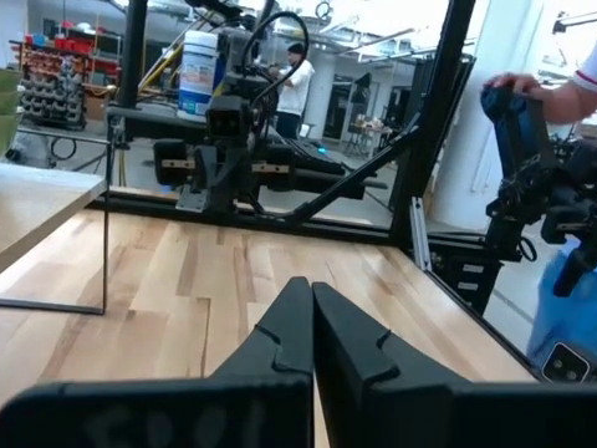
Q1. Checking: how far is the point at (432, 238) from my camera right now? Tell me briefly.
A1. Somewhere near 0.854 metres.

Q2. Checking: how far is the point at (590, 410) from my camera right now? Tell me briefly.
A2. The camera is 0.038 metres from the point at (590, 410).

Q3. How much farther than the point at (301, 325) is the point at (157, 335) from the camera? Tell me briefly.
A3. Just about 0.318 metres.

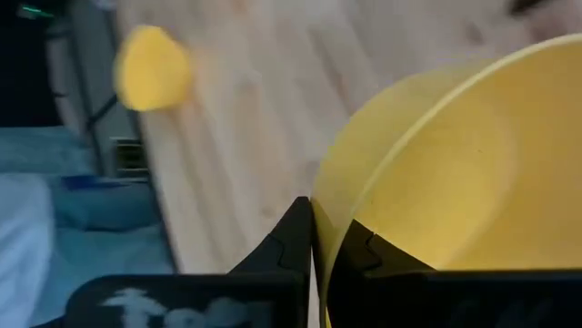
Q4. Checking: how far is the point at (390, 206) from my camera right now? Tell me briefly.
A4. Somewhere near 0.131 metres.

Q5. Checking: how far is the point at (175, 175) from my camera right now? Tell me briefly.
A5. The camera is 0.444 metres from the point at (175, 175).

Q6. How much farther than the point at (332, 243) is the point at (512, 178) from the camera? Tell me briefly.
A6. Just about 0.058 metres.

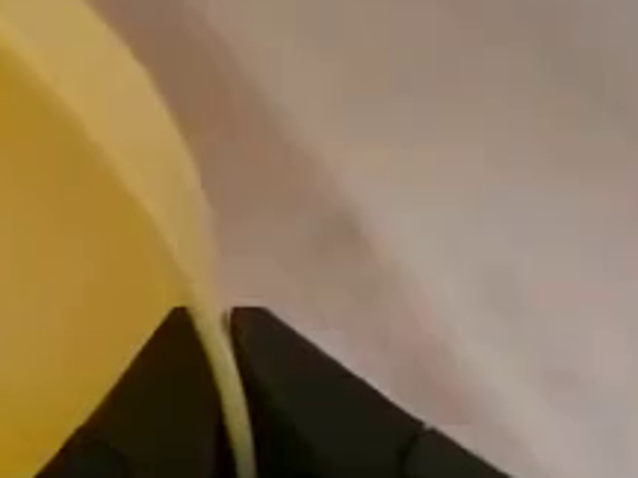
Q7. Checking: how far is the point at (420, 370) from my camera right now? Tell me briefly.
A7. Somewhere near 0.170 metres.

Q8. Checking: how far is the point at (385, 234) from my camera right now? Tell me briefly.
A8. The camera is 0.161 metres from the point at (385, 234).

